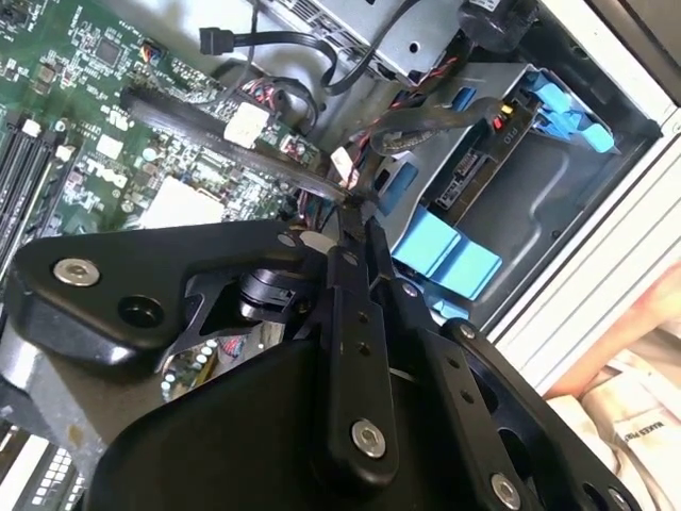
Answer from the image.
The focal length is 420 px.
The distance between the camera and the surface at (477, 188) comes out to 0.194 meters.
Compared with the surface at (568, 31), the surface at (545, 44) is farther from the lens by 0.032 meters.
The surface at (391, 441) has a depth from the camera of 0.065 meters.
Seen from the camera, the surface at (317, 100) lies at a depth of 0.299 meters.
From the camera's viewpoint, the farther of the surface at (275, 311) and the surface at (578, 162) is the surface at (578, 162).
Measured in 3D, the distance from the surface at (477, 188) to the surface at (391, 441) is 0.153 meters.
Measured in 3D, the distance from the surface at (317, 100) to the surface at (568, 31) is 0.178 meters.
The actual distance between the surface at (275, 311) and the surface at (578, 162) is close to 0.191 meters.
